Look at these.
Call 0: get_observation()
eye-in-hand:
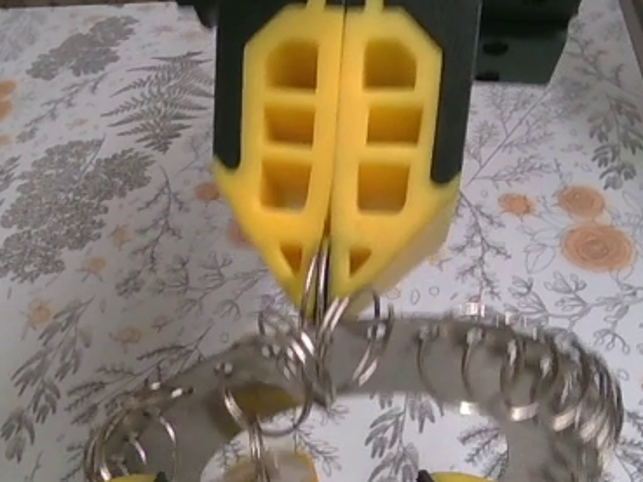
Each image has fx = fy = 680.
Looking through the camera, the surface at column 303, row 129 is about 14.1cm away.
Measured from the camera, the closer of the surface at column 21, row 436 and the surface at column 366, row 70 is the surface at column 366, row 70.
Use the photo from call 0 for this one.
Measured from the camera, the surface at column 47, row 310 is 39.7cm away.
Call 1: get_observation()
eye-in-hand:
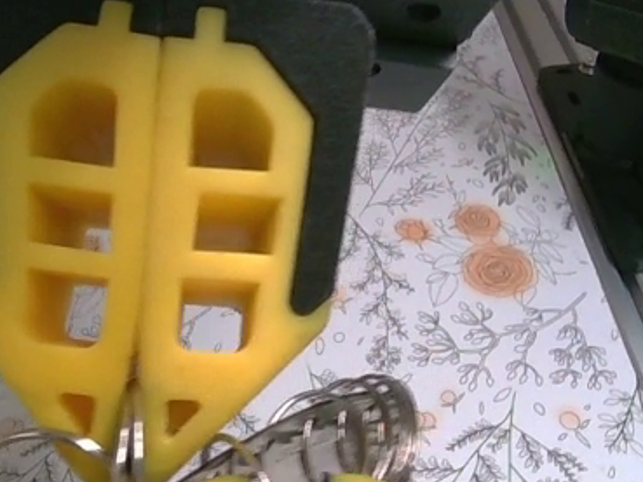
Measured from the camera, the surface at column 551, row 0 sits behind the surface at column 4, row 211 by 51.8cm.
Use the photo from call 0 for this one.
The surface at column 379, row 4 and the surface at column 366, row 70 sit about 1.3cm from each other.
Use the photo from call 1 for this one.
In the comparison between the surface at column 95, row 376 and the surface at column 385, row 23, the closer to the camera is the surface at column 95, row 376.
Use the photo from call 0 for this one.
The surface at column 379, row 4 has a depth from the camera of 13.2cm.
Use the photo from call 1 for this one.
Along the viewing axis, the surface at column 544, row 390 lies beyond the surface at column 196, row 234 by 23.6cm.
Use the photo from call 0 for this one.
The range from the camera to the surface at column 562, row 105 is 50.6cm.
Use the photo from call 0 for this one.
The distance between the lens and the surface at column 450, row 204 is 13.5cm.
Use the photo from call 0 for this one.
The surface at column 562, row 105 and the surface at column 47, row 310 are 38.2cm apart.
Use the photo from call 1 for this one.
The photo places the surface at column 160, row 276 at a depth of 8.6cm.
